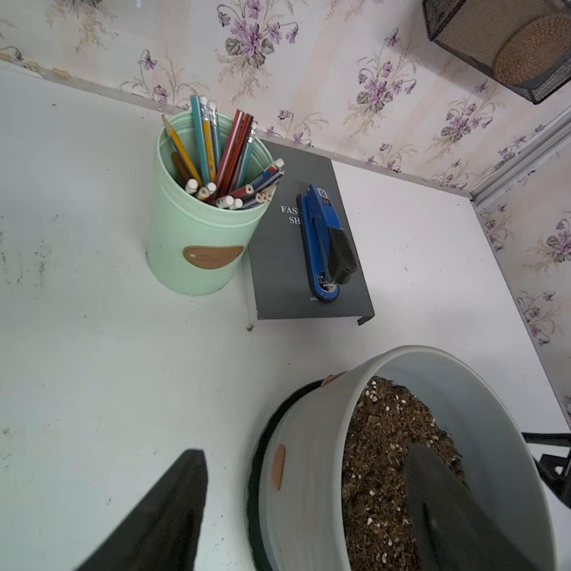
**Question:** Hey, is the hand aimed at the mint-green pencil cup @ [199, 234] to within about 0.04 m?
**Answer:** No

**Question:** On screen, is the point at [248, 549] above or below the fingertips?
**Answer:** Below

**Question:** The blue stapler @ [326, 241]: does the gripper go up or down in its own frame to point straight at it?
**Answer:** Down

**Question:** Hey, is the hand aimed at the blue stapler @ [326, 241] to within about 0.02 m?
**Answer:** No

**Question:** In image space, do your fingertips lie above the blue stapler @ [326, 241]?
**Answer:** No

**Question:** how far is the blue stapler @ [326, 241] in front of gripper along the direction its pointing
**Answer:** About 318 mm

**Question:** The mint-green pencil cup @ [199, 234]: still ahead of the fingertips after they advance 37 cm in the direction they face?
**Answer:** No

